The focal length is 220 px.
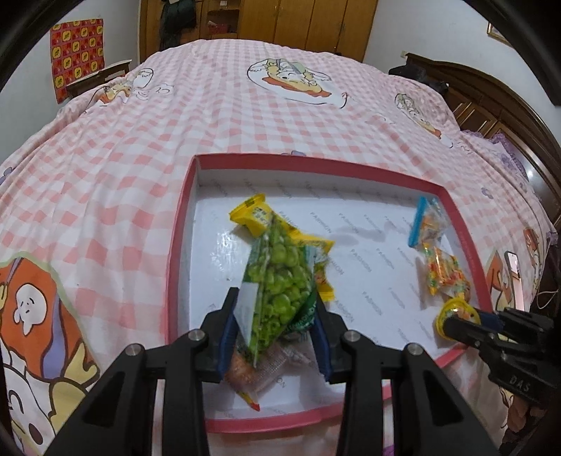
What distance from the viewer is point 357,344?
6.9cm

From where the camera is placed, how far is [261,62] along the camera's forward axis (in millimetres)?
503

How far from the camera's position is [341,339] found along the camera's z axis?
0.241 feet

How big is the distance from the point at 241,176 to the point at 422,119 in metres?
0.943

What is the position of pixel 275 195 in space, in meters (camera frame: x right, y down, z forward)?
(0.003, -0.037, 0.178)

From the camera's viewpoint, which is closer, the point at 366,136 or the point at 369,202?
the point at 369,202

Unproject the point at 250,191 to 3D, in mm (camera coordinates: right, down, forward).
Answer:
(-18, -40, 175)

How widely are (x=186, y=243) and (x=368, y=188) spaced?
6.94 inches

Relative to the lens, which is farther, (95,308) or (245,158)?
(245,158)

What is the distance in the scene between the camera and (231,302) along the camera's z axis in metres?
0.099

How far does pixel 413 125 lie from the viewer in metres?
0.508

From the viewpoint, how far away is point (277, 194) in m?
0.179

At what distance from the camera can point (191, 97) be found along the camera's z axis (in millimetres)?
319

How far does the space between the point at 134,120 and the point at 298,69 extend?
0.546 metres

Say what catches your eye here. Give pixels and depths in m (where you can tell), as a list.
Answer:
- dark wooden headboard [491, 98]
- pink checked bedcover [122, 168]: 0.162 m
- green pea bag [277, 277]
- phone [512, 261]
- orange snack packet [245, 371]: 0.089 m
- red-rimmed white tray [178, 245]: 0.119 m

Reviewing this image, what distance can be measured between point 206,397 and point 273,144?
0.846ft

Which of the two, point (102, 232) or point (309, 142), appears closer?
point (102, 232)

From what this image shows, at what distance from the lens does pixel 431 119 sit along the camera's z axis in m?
0.686
